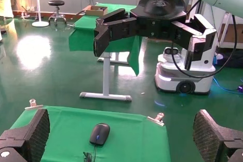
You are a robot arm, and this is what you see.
Ignore everything else; how wide is the mouse located at x=100, y=134?
(A) 5.9 centimeters (B) 15.4 centimeters (C) 9.5 centimeters
Answer:
A
